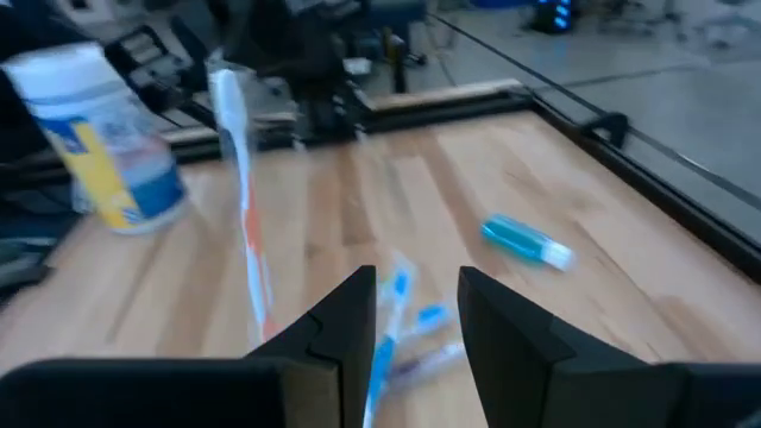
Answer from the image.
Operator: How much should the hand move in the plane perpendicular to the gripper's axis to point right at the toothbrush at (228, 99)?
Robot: Left by 9.4 cm and up by 4.1 cm
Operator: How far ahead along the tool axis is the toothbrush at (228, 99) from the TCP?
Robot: 12.4 cm
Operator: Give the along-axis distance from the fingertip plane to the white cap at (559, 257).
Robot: 23.1 cm
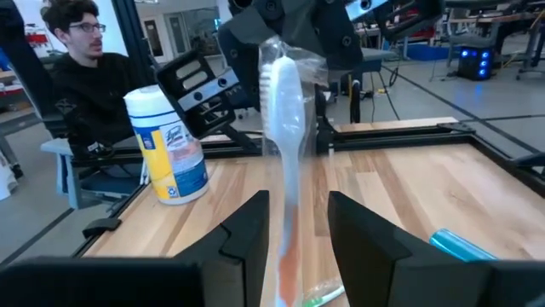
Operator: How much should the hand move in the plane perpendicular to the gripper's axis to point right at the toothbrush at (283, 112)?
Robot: Left by 0.7 cm and up by 3.5 cm
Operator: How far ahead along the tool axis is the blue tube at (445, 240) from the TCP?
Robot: 19.8 cm
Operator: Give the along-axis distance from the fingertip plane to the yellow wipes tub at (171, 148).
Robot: 35.9 cm
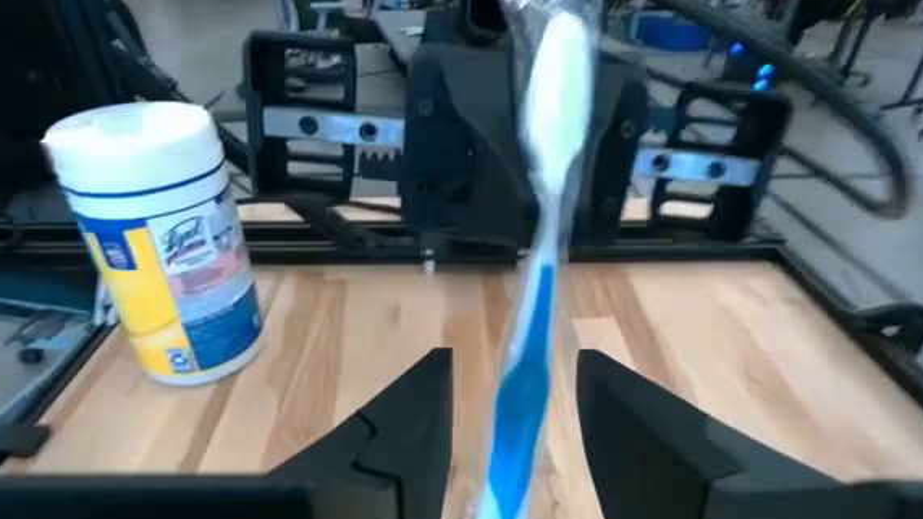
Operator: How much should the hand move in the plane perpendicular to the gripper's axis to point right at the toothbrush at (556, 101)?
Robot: Right by 1.0 cm and up by 5.2 cm
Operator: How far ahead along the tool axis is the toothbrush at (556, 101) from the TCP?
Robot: 2.8 cm
